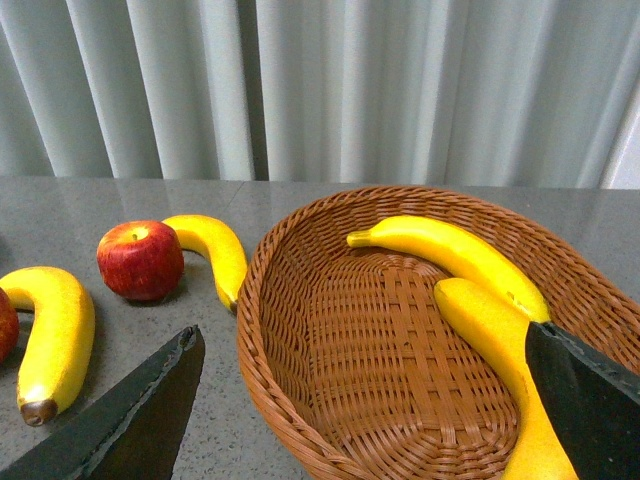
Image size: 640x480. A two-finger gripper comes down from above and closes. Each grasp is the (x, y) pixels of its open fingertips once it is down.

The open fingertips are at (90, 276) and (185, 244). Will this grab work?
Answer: Yes

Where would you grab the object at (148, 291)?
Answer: [[88, 274], [191, 250]]

